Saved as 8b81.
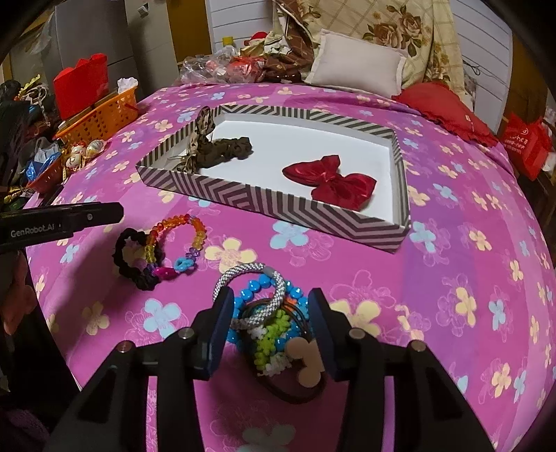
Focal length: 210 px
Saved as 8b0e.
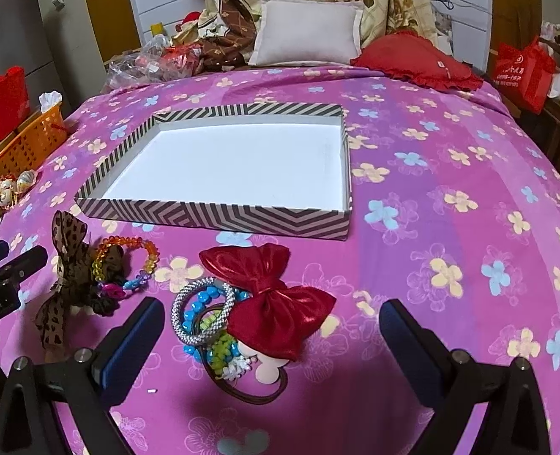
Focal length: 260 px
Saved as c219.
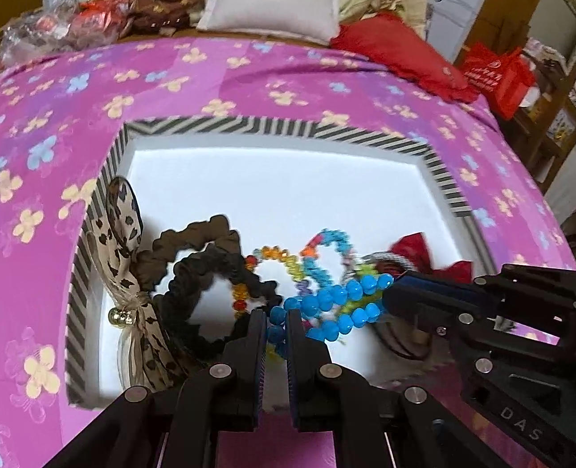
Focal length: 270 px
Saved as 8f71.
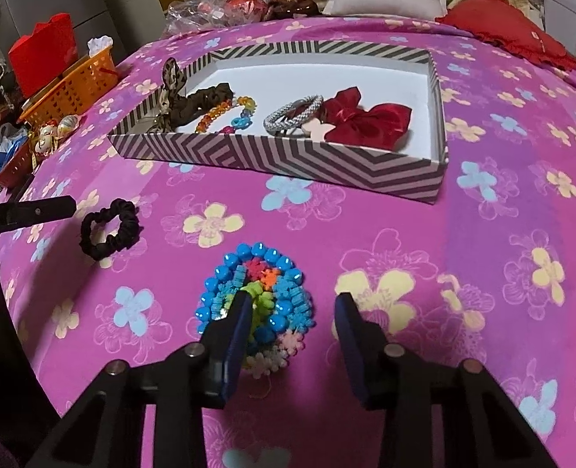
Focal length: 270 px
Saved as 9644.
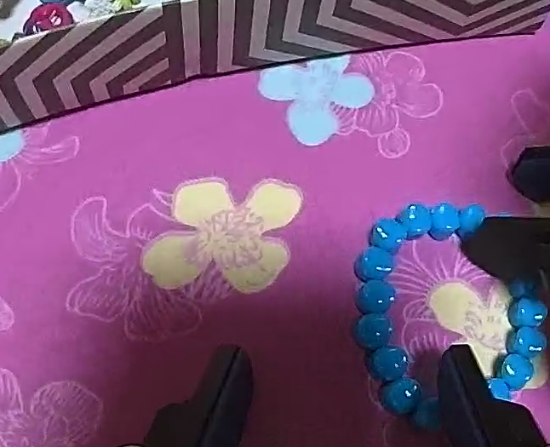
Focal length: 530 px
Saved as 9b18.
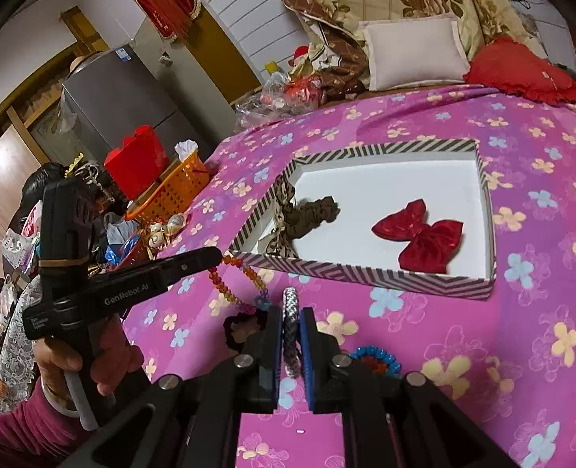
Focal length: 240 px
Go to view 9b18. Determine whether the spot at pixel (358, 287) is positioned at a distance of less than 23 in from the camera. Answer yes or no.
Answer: Yes.
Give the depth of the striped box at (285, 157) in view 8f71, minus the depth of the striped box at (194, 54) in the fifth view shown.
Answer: 1.0 in.
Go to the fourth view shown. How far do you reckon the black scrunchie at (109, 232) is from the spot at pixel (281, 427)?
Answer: 8.1 in.
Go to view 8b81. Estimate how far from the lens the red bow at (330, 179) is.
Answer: 8.3 in.
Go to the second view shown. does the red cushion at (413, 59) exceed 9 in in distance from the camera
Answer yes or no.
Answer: Yes.
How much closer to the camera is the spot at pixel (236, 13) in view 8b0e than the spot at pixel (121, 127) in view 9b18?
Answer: 12.9 in.
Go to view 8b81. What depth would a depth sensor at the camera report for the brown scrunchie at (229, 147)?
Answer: 10.8 in.
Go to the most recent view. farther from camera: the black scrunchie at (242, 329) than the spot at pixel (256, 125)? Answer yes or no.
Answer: No.
